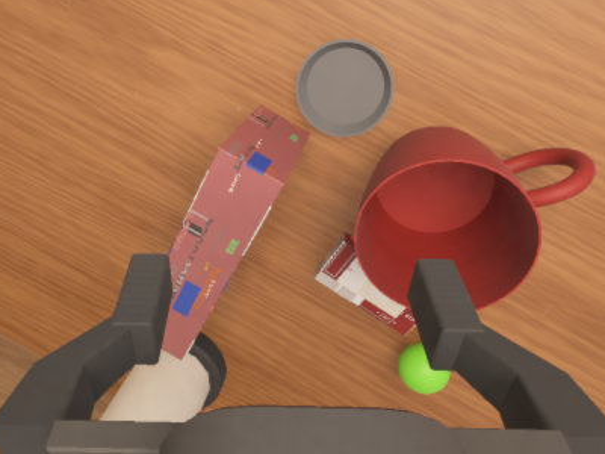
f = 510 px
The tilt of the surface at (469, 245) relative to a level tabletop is 83°.
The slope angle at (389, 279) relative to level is 88°.
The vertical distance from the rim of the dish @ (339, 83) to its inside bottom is 0.008 meters.
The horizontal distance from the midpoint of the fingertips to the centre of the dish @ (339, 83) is 0.008 meters.
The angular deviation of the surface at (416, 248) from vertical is 8°.
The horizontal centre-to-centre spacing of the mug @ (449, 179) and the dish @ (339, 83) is 0.088 meters.
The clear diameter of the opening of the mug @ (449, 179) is 0.091 meters.
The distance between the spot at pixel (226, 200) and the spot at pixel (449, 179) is 0.157 meters.
